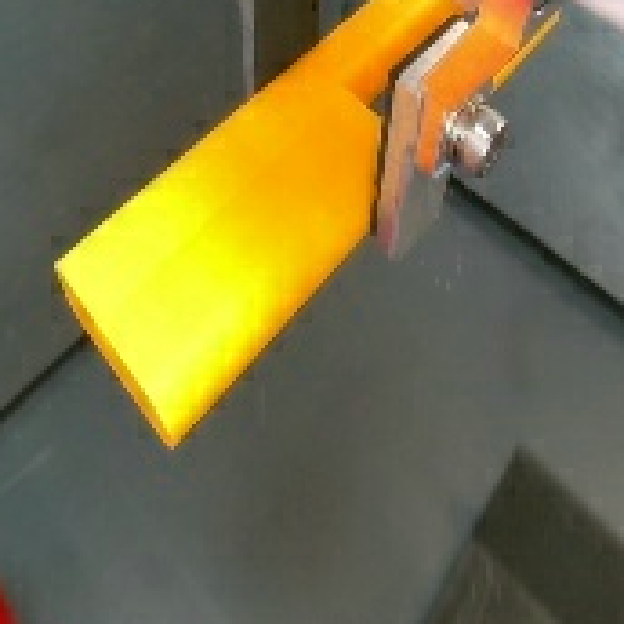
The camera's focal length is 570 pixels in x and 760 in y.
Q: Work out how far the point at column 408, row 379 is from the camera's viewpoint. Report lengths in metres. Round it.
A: It's about 0.32 metres away.
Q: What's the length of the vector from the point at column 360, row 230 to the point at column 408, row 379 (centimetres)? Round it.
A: Looks like 19 centimetres.
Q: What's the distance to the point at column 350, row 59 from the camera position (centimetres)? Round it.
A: The camera is 16 centimetres from the point at column 350, row 59.
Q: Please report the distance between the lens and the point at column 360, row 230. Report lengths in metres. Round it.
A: I'd estimate 0.14 metres.
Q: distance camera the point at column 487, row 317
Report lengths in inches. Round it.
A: It's roughly 14 inches from the lens.
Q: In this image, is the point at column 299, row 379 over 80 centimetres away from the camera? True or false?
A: False.
